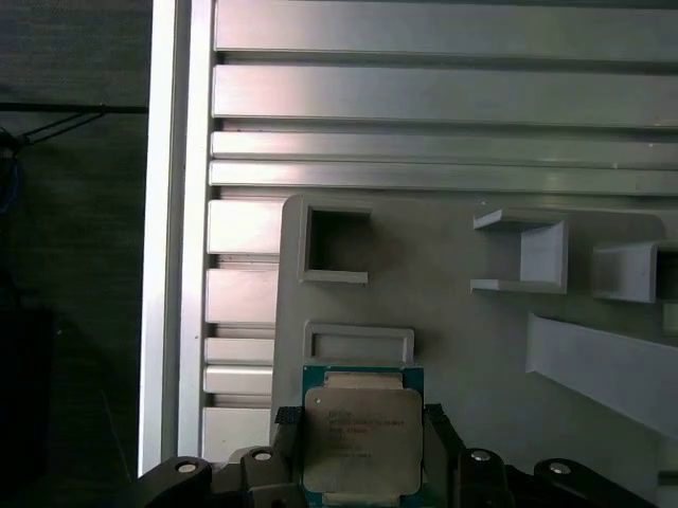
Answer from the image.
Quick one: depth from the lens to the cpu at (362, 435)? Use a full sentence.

From where the picture was taken, the cpu at (362, 435) is about 0.150 metres away.

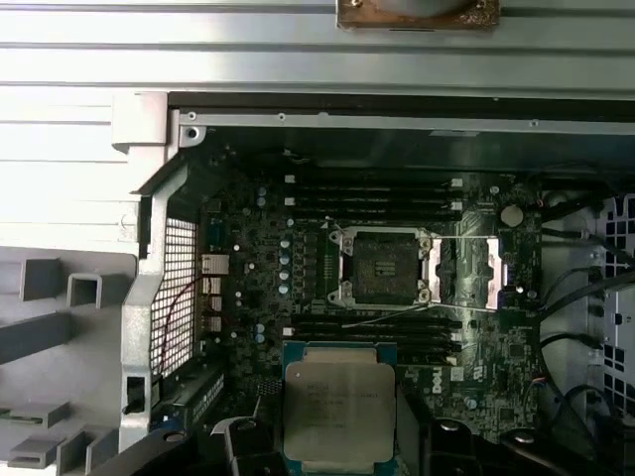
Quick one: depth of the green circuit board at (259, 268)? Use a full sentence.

From where the picture was taken, the green circuit board at (259, 268) is about 0.363 metres away.

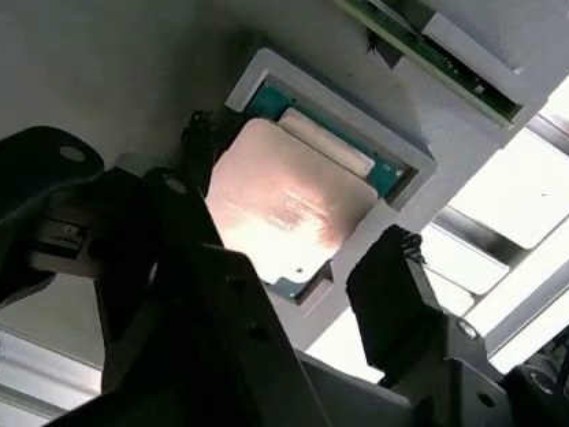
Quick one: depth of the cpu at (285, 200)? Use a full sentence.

From where the picture was taken, the cpu at (285, 200) is about 0.150 metres away.

